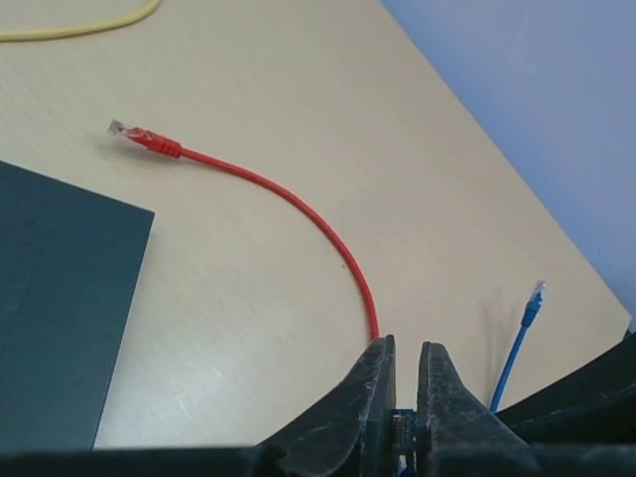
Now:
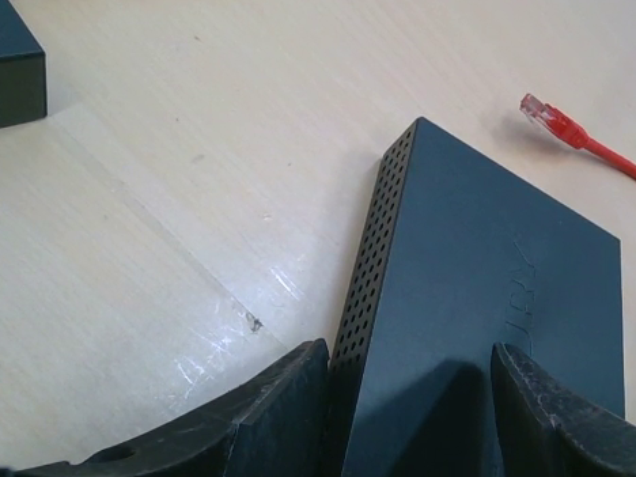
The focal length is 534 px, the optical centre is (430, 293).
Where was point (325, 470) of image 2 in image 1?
moved
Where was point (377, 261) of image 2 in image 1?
out of view
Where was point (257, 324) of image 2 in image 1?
out of view
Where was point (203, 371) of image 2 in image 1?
out of view
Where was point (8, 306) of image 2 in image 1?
out of view
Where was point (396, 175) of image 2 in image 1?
out of view
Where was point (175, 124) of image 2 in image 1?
out of view
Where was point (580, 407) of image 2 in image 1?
on the gripper
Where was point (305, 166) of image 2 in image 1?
out of view
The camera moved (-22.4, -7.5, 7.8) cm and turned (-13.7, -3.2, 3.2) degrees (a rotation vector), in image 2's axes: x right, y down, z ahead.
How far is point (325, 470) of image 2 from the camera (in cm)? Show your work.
Same point in image 1: it moved, so can't triangulate
Depth by eye ≈ 12.9 cm
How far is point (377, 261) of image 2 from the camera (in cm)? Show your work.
Same point in image 1: out of view, so can't triangulate
Depth by eye ≈ 15.4 cm
